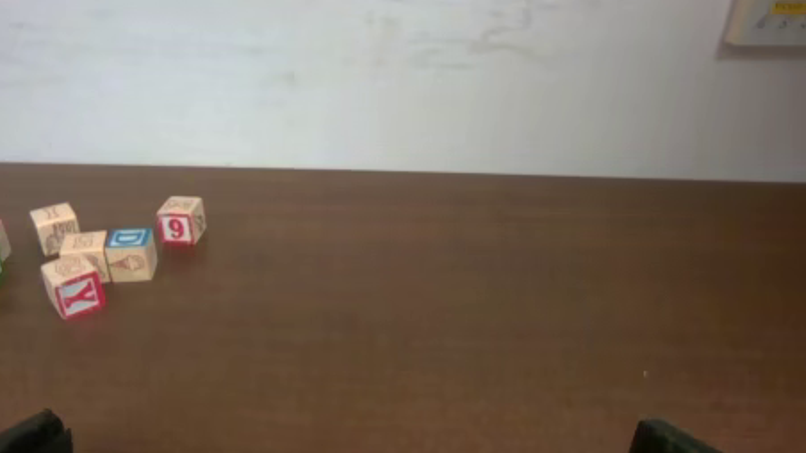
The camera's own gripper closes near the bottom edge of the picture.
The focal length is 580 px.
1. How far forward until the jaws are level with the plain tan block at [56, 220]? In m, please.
0.351 m
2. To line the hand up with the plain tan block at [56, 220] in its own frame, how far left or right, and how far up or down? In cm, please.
Left by 23.5 cm / down by 11.1 cm
